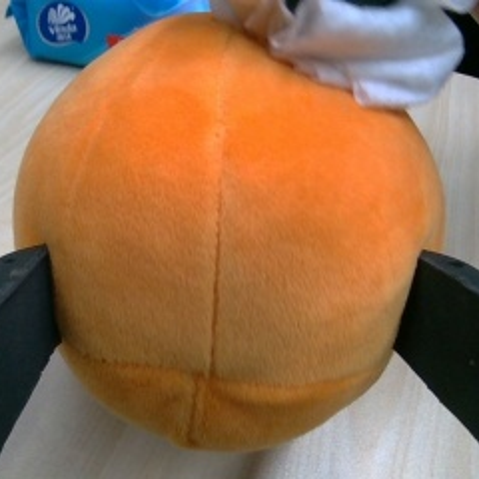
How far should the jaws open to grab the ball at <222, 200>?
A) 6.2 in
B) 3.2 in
B
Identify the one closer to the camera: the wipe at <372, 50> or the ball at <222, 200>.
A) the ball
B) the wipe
A
